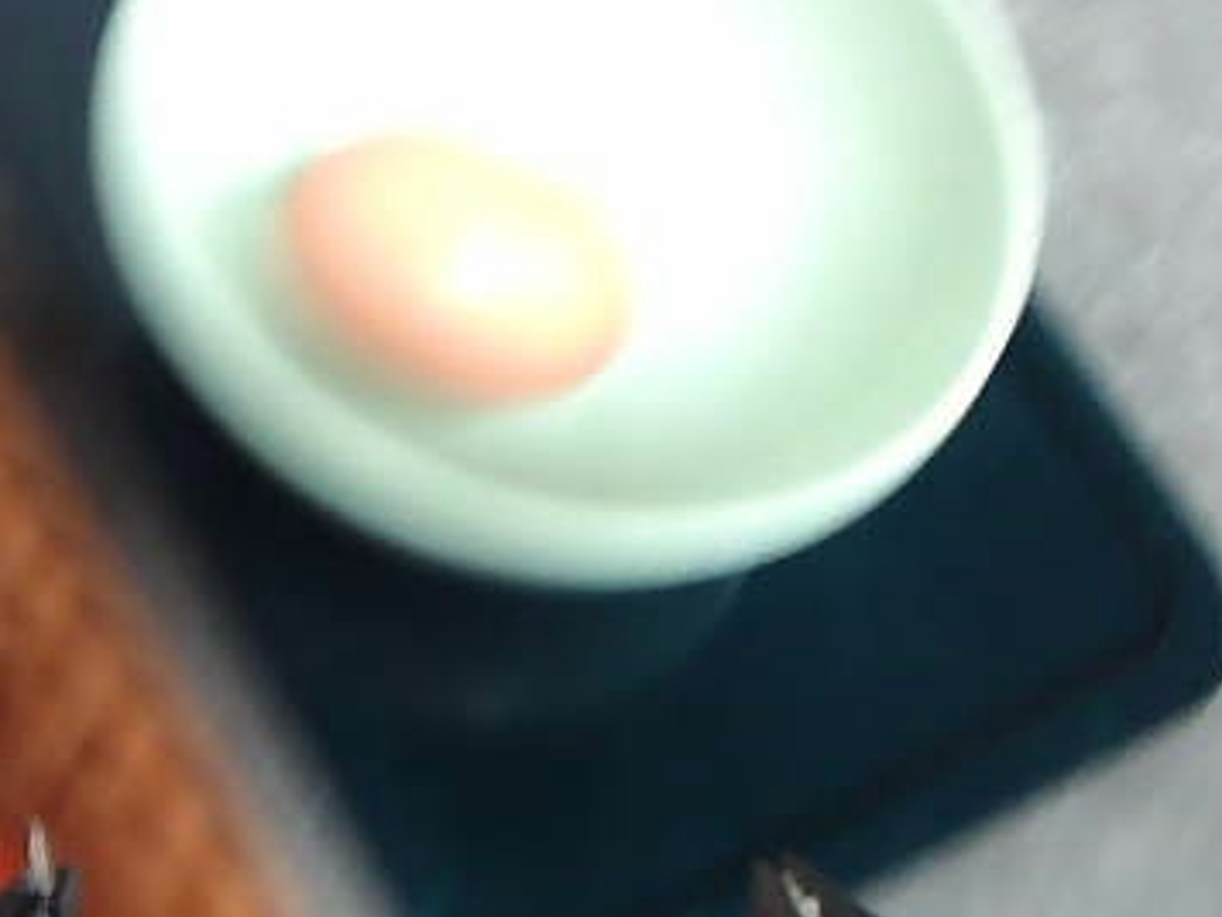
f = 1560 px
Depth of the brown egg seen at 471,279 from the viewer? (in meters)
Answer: 0.254 meters
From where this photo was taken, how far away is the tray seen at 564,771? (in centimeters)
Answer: 26.3 centimeters
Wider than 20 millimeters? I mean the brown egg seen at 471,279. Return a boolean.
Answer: true
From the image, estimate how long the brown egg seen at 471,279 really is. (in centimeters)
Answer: 6.2 centimeters
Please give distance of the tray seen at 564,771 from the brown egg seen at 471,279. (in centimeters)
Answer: 8.3 centimeters
